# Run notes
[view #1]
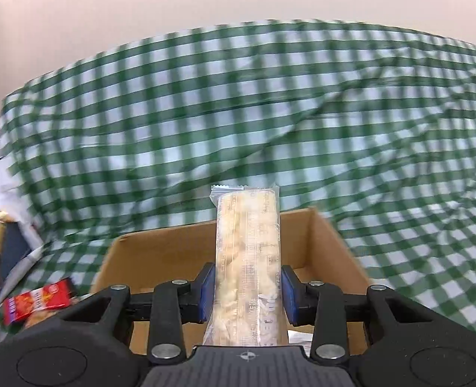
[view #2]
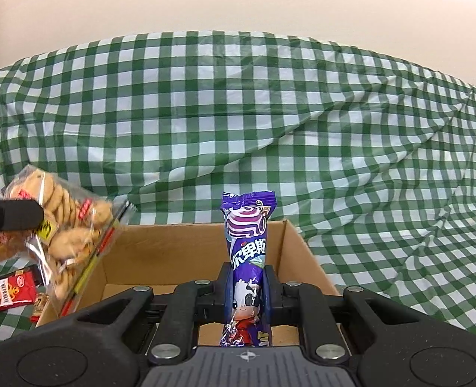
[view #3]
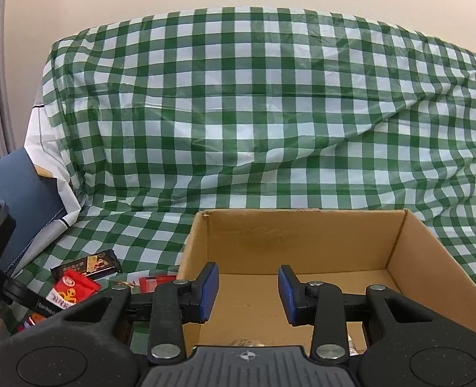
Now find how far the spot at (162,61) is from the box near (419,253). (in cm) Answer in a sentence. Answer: Between the box near (419,253) and the spot at (162,61), the distance is 58.1 centimeters.
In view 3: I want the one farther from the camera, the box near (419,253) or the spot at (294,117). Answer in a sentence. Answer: Of the box near (419,253) and the spot at (294,117), the one sitting further away is the spot at (294,117).
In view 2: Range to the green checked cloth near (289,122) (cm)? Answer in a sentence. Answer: Measured from the camera, the green checked cloth near (289,122) is 59.8 centimeters away.
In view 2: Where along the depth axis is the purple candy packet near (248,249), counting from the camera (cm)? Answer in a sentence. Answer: Relative to the camera, the purple candy packet near (248,249) sits at a depth of 11.8 centimeters.
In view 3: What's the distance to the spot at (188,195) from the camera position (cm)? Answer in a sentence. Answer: The spot at (188,195) has a depth from the camera of 56.7 centimeters.
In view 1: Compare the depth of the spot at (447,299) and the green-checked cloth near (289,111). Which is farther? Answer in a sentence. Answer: Given the spot at (447,299) and the green-checked cloth near (289,111), the farther one from the lens is the green-checked cloth near (289,111).
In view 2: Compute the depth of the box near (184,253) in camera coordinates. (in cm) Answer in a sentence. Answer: Relative to the camera, the box near (184,253) sits at a depth of 37.8 centimeters.
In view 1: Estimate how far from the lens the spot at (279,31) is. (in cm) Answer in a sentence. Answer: From the lens, the spot at (279,31) is about 56.8 centimeters away.
